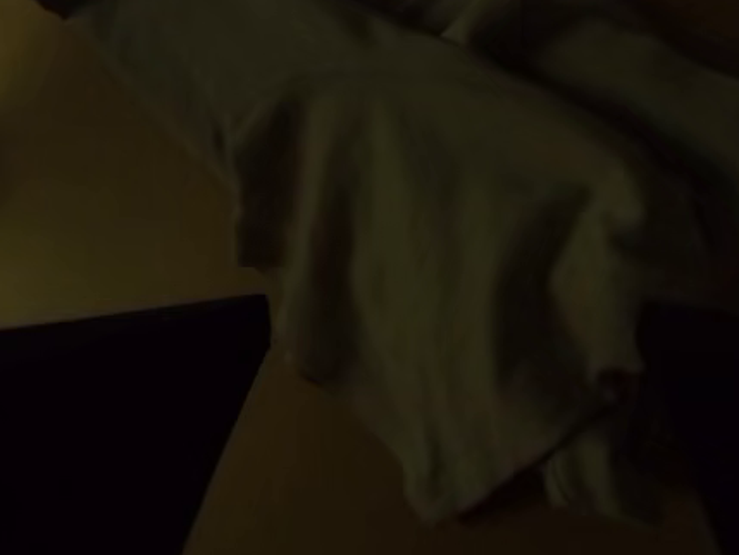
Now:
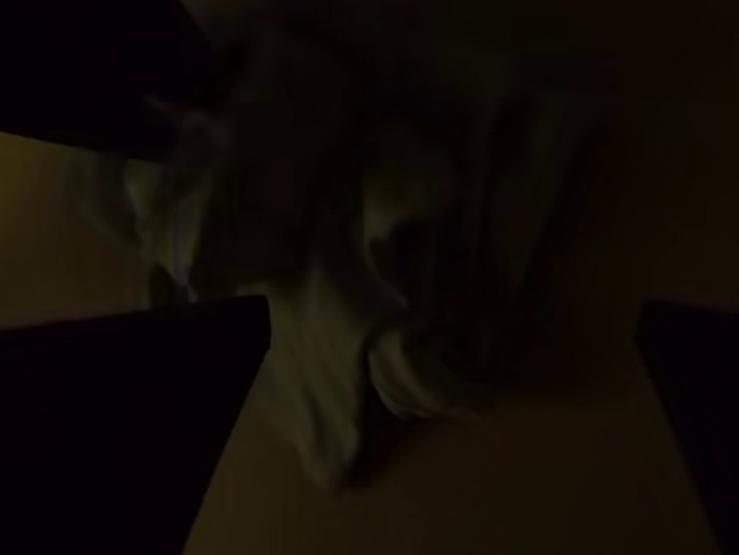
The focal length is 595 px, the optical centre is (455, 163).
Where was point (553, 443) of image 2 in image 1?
[687, 551]
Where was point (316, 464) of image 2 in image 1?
[421, 508]
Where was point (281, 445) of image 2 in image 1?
[380, 468]
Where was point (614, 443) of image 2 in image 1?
out of view
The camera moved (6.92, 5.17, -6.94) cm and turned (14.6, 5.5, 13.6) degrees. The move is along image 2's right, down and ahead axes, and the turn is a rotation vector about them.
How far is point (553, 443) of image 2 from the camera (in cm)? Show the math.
In image 1: (687, 551)
Lens distortion: too large to triangulate
Depth by eye ≈ 21.3 cm
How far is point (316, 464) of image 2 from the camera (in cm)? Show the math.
In image 1: (421, 508)
Lens distortion: too large to triangulate
Depth by eye ≈ 23.4 cm
